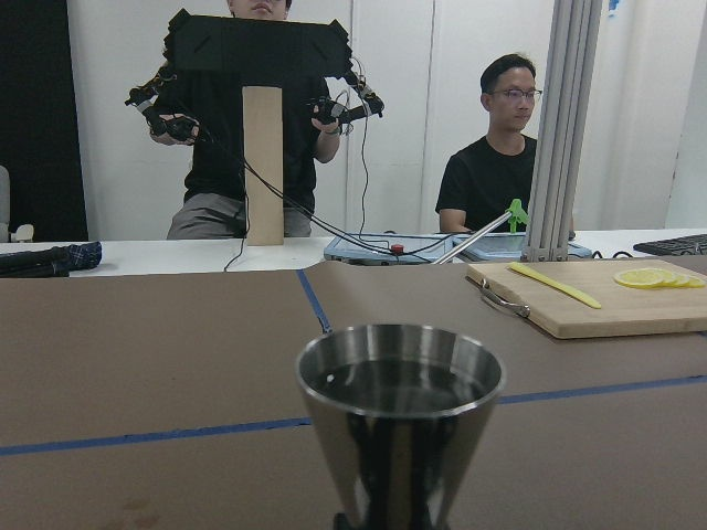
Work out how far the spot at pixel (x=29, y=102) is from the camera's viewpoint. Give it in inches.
I'd estimate 82.7 inches.
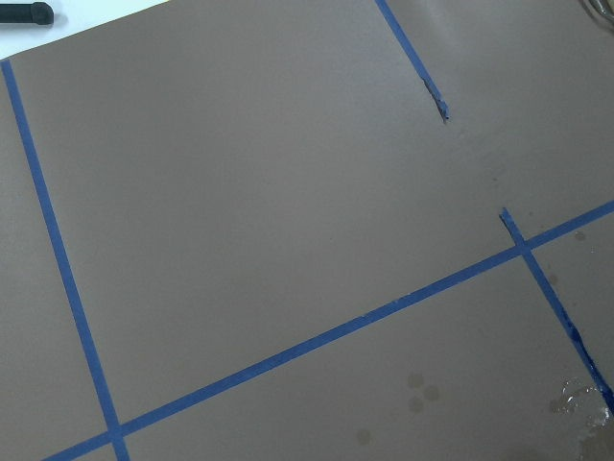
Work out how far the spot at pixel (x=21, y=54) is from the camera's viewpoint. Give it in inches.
I'd estimate 18.8 inches.
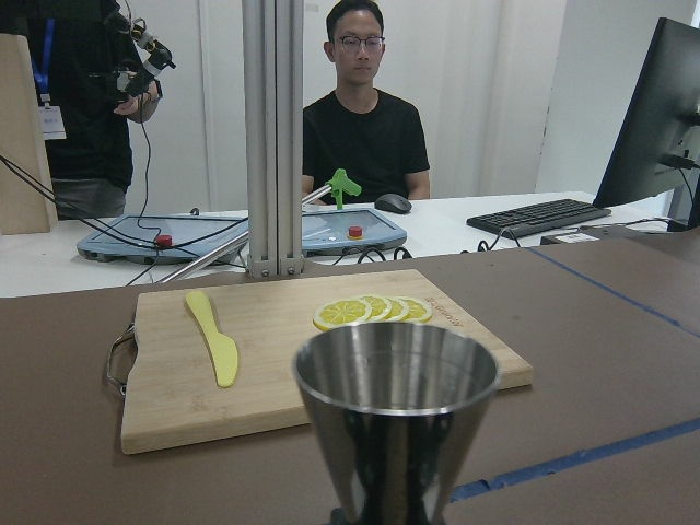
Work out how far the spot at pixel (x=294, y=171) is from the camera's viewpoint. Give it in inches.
I'd estimate 23.6 inches.
